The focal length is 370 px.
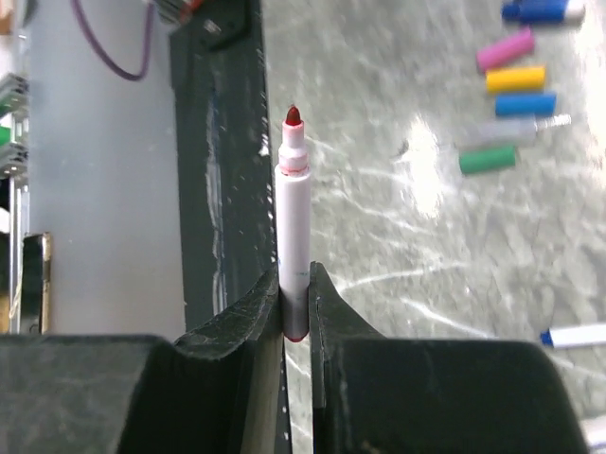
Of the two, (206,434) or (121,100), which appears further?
(121,100)

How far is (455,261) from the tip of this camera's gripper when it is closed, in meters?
0.131

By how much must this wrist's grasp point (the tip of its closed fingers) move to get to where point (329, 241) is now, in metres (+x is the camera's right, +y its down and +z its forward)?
(0.020, -0.006, 0.139)

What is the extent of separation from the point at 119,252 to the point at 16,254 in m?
0.311

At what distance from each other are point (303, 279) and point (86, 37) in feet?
1.929

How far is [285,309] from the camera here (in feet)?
0.377

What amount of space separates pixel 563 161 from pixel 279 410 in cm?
27.0

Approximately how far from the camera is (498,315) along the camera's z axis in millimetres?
221

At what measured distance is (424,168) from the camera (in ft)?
0.822

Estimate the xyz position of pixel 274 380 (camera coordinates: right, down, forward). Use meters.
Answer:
(-0.011, 0.046, 0.109)

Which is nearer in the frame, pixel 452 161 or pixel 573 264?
pixel 573 264

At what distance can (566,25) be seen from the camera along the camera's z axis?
0.210 meters

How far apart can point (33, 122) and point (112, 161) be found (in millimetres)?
268

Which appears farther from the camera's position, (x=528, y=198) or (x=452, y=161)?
(x=452, y=161)

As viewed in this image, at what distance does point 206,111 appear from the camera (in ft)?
1.207

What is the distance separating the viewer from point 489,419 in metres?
0.030

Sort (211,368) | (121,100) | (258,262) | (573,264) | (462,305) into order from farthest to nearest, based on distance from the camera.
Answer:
1. (121,100)
2. (258,262)
3. (462,305)
4. (573,264)
5. (211,368)

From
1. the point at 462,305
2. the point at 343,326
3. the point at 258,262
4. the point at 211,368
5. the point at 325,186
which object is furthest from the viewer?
the point at 258,262

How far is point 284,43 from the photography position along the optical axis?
324 mm

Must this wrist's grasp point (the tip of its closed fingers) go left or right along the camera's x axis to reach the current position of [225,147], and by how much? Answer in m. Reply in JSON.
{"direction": "left", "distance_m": 0.074}

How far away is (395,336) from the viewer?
0.835 ft

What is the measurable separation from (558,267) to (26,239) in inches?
26.58

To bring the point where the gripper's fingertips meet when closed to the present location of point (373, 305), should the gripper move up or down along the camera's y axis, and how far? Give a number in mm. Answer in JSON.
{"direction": "down", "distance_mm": 39}

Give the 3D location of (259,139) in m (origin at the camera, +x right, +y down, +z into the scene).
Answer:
(-0.044, -0.076, 0.330)

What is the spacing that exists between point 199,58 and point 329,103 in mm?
172

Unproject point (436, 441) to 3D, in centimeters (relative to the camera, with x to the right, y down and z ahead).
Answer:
(1.0, 1.7, 2.9)

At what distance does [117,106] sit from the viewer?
461 mm
